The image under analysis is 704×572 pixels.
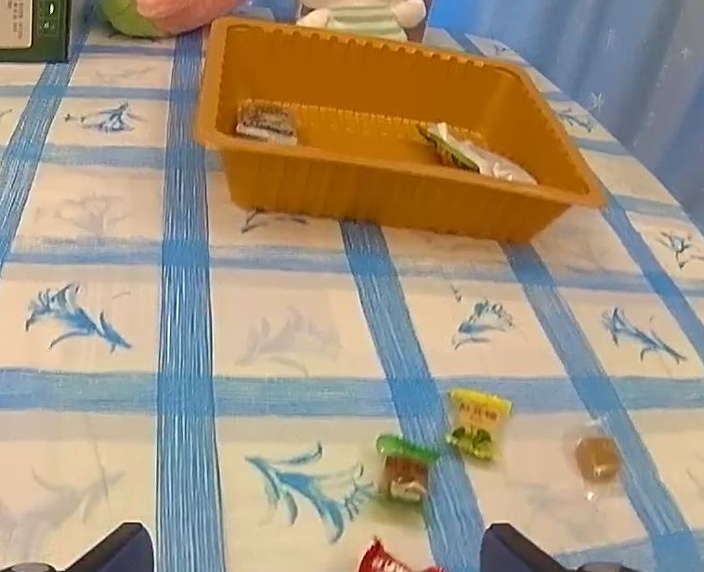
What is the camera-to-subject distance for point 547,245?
503 mm

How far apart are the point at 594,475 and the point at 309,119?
0.36m

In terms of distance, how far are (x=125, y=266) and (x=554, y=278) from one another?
284 mm

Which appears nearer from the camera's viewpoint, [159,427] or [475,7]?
[159,427]

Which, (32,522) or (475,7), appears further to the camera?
(475,7)

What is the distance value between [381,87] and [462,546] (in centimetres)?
40.7

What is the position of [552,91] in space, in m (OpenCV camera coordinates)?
(0.236, -0.234, 0.777)

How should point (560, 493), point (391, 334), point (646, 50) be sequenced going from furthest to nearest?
point (646, 50)
point (391, 334)
point (560, 493)

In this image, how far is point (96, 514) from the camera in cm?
25.9

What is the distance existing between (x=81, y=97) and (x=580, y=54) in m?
0.69

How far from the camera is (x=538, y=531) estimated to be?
301 mm

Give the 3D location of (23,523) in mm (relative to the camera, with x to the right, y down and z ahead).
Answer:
(-133, 94, 247)

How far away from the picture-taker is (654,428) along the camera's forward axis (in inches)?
14.67

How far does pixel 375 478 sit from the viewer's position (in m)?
0.31

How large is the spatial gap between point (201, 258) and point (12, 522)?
0.20 m

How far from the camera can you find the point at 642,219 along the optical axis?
57.3 cm

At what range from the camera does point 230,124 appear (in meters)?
0.47

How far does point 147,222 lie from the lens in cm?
42.1

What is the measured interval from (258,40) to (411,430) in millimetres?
359

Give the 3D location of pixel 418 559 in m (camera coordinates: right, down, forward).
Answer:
(0.029, 0.115, 0.277)

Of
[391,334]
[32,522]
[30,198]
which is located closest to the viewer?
[32,522]

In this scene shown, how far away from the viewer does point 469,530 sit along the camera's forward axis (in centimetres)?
29.4

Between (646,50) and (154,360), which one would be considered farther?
(646,50)
